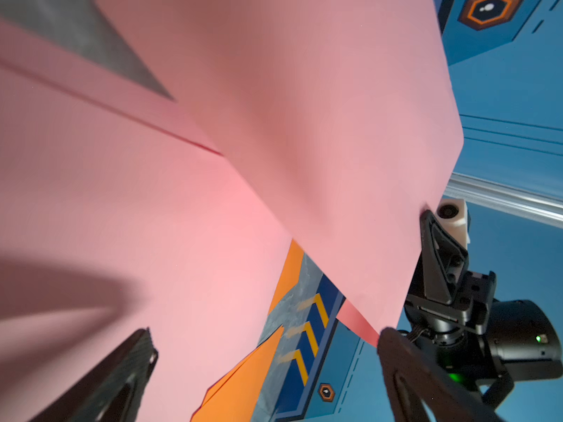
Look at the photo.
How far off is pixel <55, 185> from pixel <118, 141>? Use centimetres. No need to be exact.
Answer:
Roughly 2 cm.
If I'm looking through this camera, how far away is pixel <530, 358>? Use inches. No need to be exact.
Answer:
Roughly 10 in.
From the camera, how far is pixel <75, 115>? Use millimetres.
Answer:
Roughly 60 mm.
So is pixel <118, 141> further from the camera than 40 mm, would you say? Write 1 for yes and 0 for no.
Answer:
1
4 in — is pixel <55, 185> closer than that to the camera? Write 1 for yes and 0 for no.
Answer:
1
